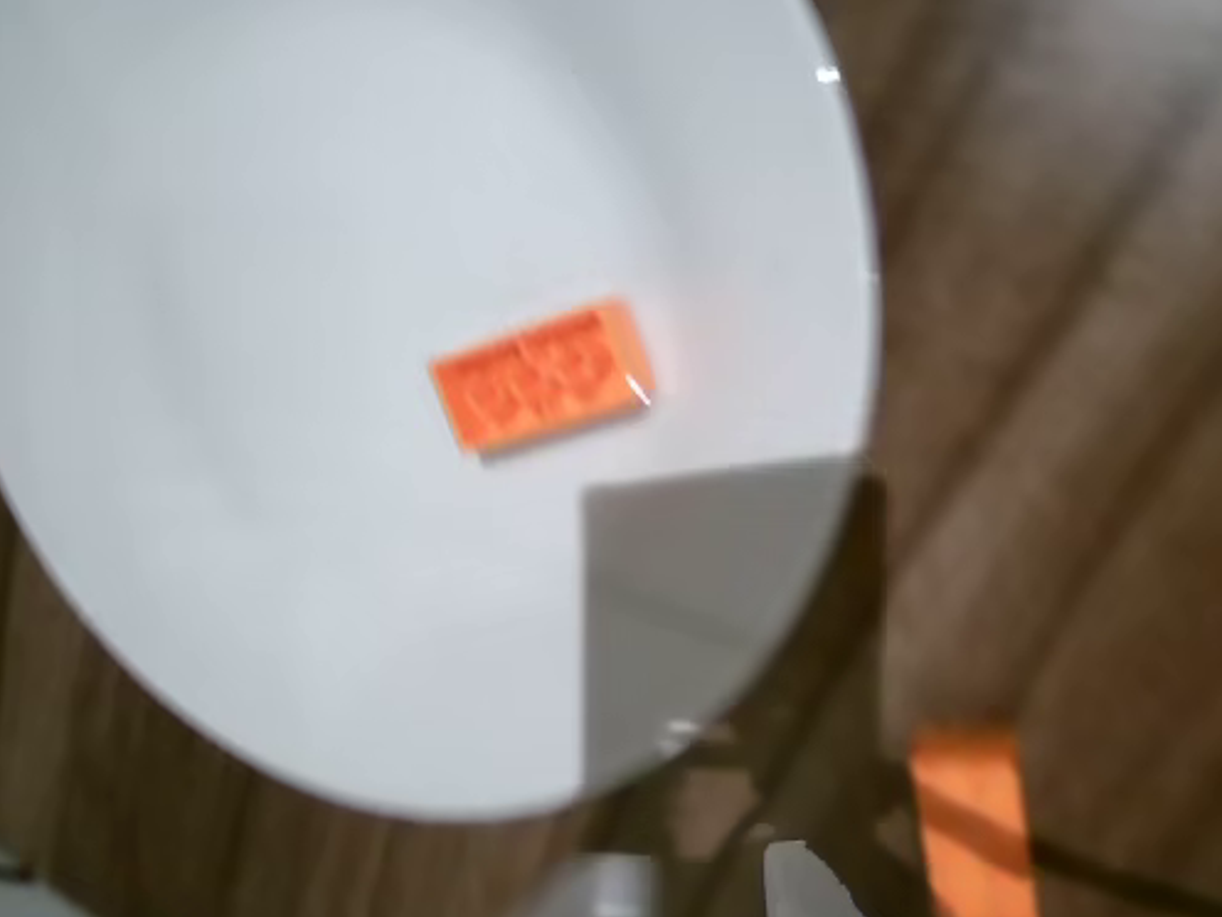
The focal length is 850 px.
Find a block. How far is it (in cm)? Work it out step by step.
Position in the image: (550, 378)
Opposite edges: (447, 412), (641, 348)
Size in the image = sqrt((641 - 447)**2 + (412 - 348)**2) = 204 px
Physical size ~ 3.8 cm
Depth = focal length * physical size / size in the image = 850 * 3.8 / 204 = 15.8 cm
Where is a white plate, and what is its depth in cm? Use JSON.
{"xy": [272, 161], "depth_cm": 17.0}
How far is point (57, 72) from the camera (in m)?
0.174
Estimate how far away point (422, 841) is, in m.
0.219
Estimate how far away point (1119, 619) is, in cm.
14.4
